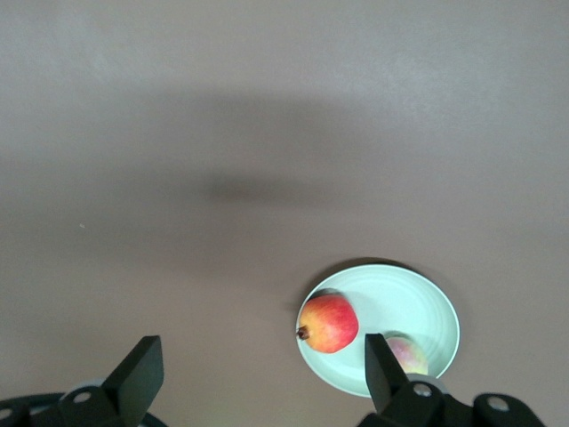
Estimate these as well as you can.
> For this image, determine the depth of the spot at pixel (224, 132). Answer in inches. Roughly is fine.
~18in
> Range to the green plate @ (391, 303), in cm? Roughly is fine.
~49cm
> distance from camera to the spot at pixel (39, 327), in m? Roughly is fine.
~0.62m
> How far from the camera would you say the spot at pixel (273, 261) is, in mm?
~505mm
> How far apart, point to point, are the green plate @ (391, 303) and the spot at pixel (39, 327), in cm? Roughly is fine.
~62cm
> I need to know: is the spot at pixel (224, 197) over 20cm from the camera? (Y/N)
Y
